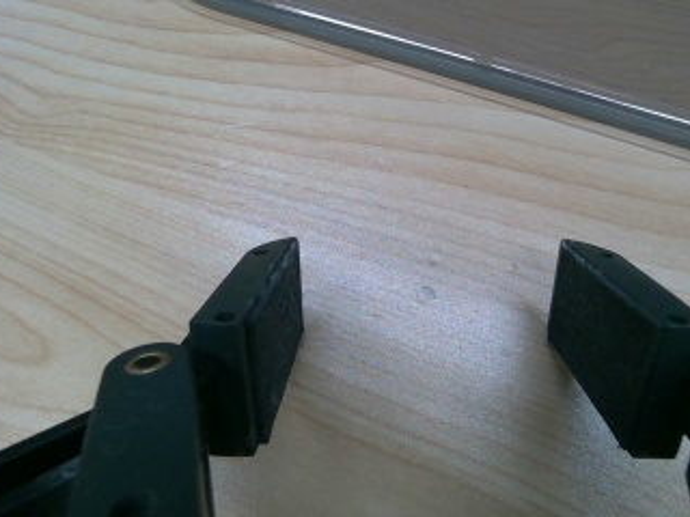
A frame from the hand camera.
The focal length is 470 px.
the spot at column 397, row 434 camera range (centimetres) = 9.5
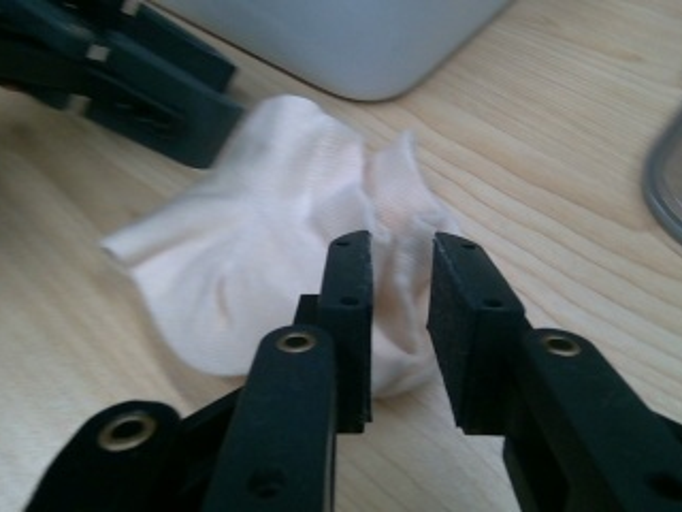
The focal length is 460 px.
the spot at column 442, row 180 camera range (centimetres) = 17.9
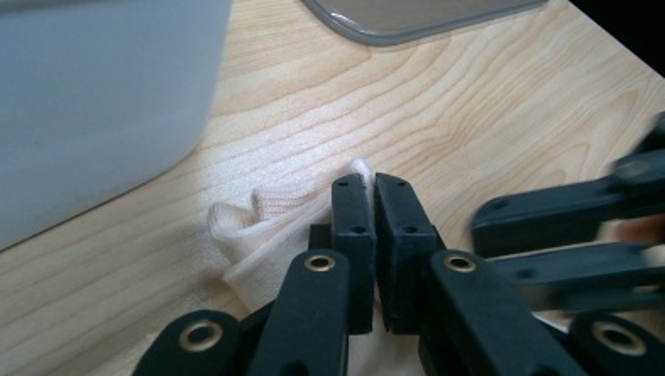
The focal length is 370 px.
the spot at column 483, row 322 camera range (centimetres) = 5.2
